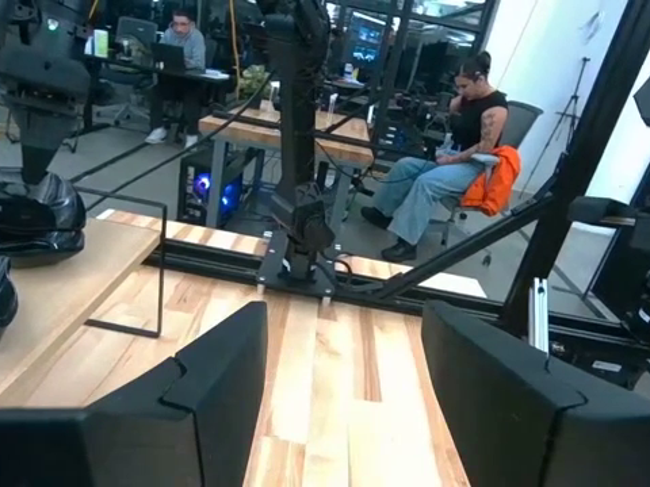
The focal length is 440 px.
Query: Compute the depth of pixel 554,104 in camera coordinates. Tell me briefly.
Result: About 380 cm from the camera.
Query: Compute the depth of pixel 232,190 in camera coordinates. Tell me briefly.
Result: About 246 cm from the camera.
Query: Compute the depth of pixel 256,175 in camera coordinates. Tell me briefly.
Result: About 283 cm from the camera.
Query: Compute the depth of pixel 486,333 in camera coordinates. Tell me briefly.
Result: About 9 cm from the camera.
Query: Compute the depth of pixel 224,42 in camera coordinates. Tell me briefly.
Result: About 374 cm from the camera.
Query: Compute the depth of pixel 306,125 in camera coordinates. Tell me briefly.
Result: About 59 cm from the camera.
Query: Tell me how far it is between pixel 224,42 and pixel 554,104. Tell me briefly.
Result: Looks like 287 cm.
